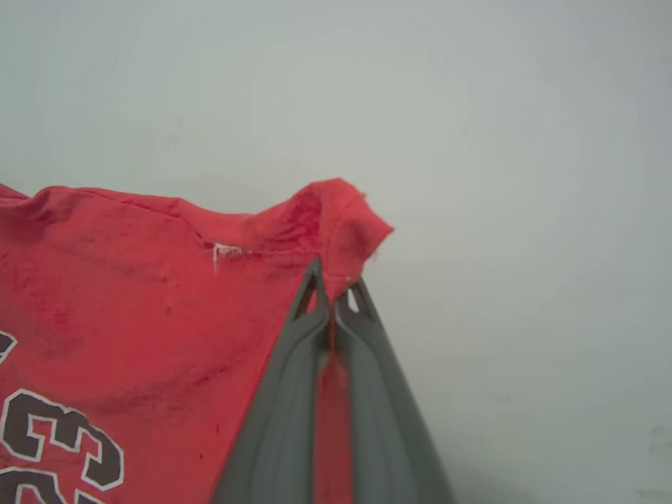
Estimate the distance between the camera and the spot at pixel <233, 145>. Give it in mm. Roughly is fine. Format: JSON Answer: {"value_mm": 461}
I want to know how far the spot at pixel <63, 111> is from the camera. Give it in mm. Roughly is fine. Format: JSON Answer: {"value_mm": 576}
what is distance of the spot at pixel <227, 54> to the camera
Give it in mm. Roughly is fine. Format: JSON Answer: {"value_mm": 419}
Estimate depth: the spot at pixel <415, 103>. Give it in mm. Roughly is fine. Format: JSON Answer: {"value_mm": 358}
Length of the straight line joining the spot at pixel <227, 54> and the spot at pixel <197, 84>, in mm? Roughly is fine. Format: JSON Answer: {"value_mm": 65}
